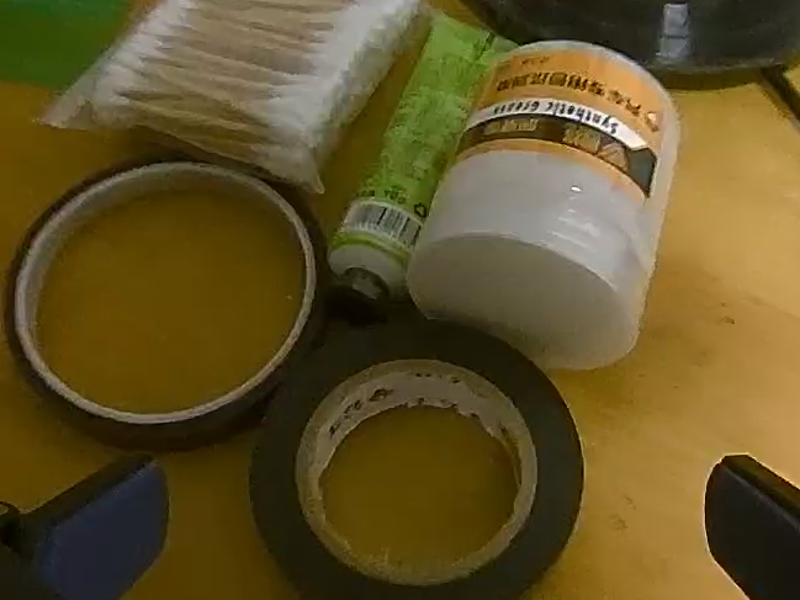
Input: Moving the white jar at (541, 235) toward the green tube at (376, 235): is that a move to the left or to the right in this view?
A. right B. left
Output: B.
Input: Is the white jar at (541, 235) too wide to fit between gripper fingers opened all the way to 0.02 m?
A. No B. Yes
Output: B.
